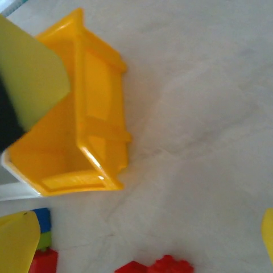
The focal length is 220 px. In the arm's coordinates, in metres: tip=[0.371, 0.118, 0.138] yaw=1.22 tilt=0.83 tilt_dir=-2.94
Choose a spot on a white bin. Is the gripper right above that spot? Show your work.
White bin: at (6, 190)
Going straight down, the gripper lands at: (220, 202)
Error right in the image ~ -0.275 m
Error up in the image ~ 0.011 m
Image right, in the arm's axes = (cos(yaw), sin(yaw)) = (cos(1.22), sin(1.22)) = (0.344, 0.939)
Image up, in the arm's axes = (-sin(yaw), cos(yaw)) = (-0.939, 0.344)
Move = error right * image right + error up * image up = -0.275 * (0.344, 0.939) + 0.011 * (-0.939, 0.344) = (-0.105, -0.254) m
Target = tip + move = (0.371, 0.118) + (-0.105, -0.254) = (0.266, -0.136) m
Length of the move = sqrt((-0.105)**2 + (-0.254)**2) = 0.275 m
Lined up (within 0.02 m)? 0.275 >= 0.02, so no
